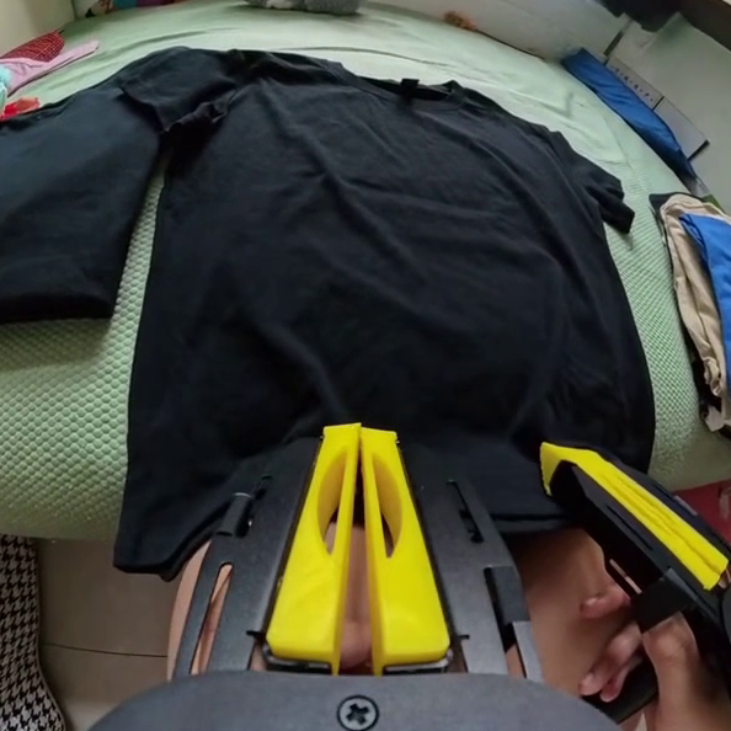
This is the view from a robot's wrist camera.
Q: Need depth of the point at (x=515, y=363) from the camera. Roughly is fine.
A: 0.28 m
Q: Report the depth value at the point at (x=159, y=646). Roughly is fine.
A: 0.47 m
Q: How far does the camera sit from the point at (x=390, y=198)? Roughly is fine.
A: 0.34 m
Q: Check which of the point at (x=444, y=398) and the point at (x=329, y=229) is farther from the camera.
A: the point at (x=329, y=229)
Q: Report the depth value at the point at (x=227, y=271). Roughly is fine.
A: 0.27 m
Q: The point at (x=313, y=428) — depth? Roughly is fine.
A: 0.23 m
